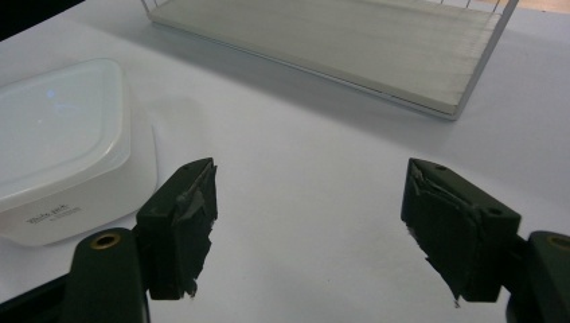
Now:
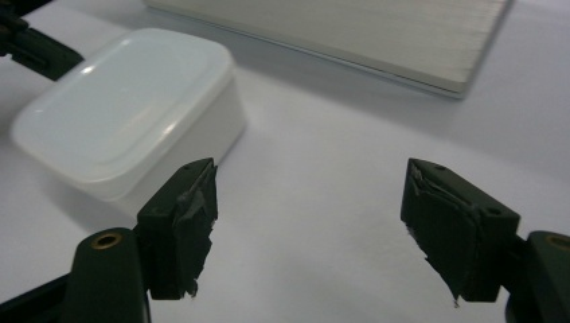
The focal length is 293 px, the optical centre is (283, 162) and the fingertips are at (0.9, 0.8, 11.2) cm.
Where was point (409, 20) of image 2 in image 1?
[403, 44]
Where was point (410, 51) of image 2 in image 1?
[405, 74]
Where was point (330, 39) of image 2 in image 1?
[326, 59]
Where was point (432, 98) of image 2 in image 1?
[423, 118]
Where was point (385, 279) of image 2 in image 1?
[384, 286]
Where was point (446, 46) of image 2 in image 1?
[440, 70]
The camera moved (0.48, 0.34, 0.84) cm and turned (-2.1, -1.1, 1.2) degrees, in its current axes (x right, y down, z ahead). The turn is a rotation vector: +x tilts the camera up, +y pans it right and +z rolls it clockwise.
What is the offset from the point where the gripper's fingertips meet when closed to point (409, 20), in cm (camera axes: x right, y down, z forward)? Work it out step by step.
In image 1: (403, 44)
Lens distortion: small
With the camera's turn undone = (403, 44) rotated by (2.1, 1.1, -1.2) degrees = (409, 28)
Disparity in y = 28 - 20 = 8 px, too small to triangulate
Depth by eye: about 26.3 cm
Right of the camera = (x - centre x) * depth / focal length = (409 - 283) * 26.3 / 293 = 11.3 cm
Down from the camera = (y - centre y) * depth / focal length = (20 - 162) * 26.3 / 293 = -12.7 cm
From the fingertips = (right, down, depth) - fingertips = (11.3, -12.7, 26.3) - (0.9, 0.8, 11.2) = (10.4, -13.5, 15.1) cm
If I closed now, would that point be between the fingertips? no
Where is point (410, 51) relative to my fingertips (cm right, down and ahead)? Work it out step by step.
In image 1: (405, 74)
Lens distortion: small
With the camera's turn undone = (405, 74) rotated by (2.1, 1.1, -1.2) degrees = (411, 59)
Disparity in y = 59 - 51 = 8 px, too small to triangulate
Depth by eye: about 24.1 cm
Right of the camera = (x - centre x) * depth / focal length = (410 - 283) * 24.1 / 293 = 10.4 cm
Down from the camera = (y - centre y) * depth / focal length = (51 - 162) * 24.1 / 293 = -9.1 cm
From the fingertips = (right, down, depth) - fingertips = (10.4, -9.1, 24.1) - (0.9, 0.8, 11.2) = (9.5, -9.9, 12.9) cm
If I closed now, would that point be between the fingertips? no
